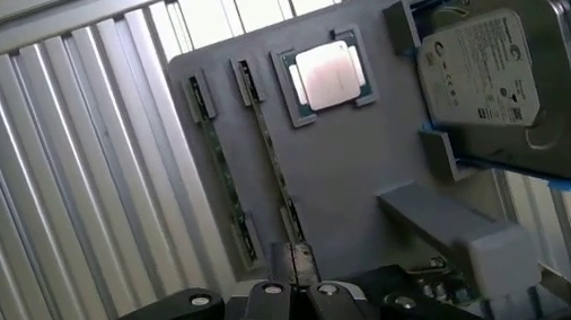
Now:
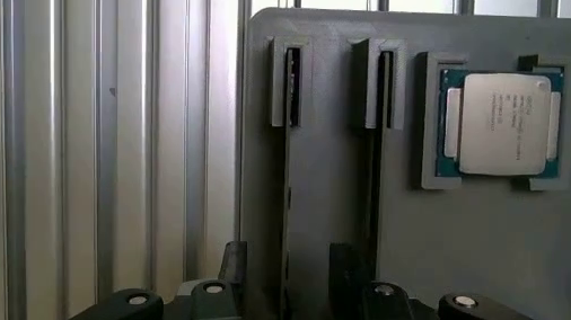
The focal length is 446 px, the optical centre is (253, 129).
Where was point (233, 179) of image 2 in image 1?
[191, 160]
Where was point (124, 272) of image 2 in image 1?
[150, 234]
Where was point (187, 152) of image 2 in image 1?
[161, 153]
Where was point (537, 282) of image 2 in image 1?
[389, 157]
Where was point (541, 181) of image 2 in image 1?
[363, 99]
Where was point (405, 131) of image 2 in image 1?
[278, 97]
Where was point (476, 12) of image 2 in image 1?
[294, 15]
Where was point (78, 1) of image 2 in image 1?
[68, 91]
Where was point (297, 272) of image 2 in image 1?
[246, 199]
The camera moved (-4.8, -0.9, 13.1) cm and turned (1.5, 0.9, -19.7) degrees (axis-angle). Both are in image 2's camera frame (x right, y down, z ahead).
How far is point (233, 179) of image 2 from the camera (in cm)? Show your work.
Same point in image 1: (191, 160)
Lens distortion: small
Corrected for the turn = (191, 160) rotated by (-1.5, -0.9, 19.7) degrees = (175, 148)
Parallax in x = 175 - 233 = -58 px
Pixels from centre = 175 - 253 = -78 px
Depth = (focal length * move right - pixels from centre * move ahead) / parallax = (446 * (-4.8) - (-78) * 13.1) / (-58) = (-2140.8 - (-1021.8)) / (-58) = -1119 / (-58) = 19.3 cm
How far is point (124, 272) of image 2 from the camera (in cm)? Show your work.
Same point in image 1: (150, 234)
Lens distortion: small
Corrected for the turn = (150, 234) rotated by (-1.5, -0.9, 19.7) degrees = (110, 204)
Parallax in y = 204 - 272 = -68 px
Pixels from centre = 204 - 129 = 75 px
Depth = (focal length * move down - pixels from centre * move ahead) / parallax = (446 * (-0.9) - 75 * 13.1) / (-68) = (-401.4 - 982.5) / (-68) = -1383.9 / (-68) = 20.4 cm
